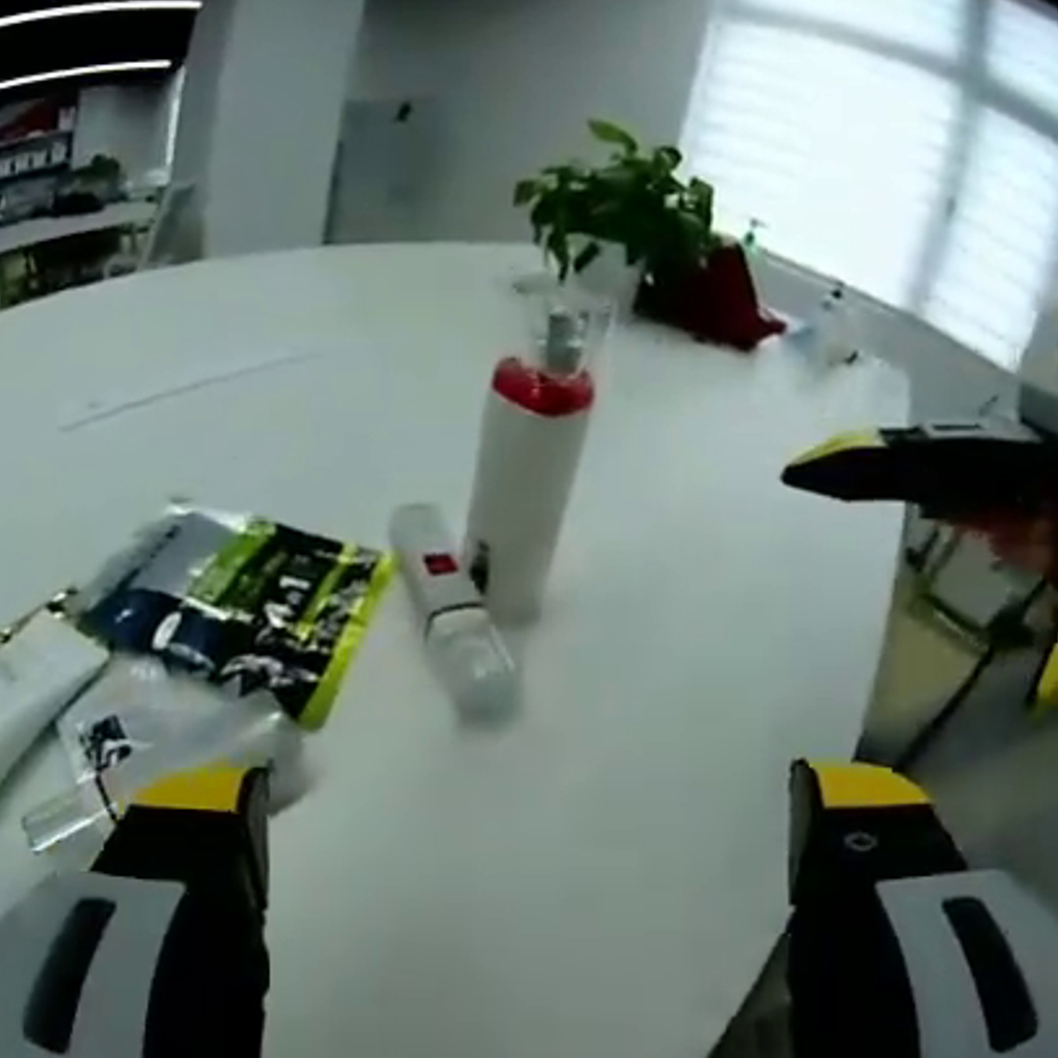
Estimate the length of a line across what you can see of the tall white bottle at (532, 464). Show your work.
True size: about 4.4 cm
Edges: (477, 452), (574, 474)
Apparent size = sqrt((574 - 477)^2 + (474 - 452)^2) = 99 px
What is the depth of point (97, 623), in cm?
21.1
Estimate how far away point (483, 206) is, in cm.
267.4
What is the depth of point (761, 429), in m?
0.611
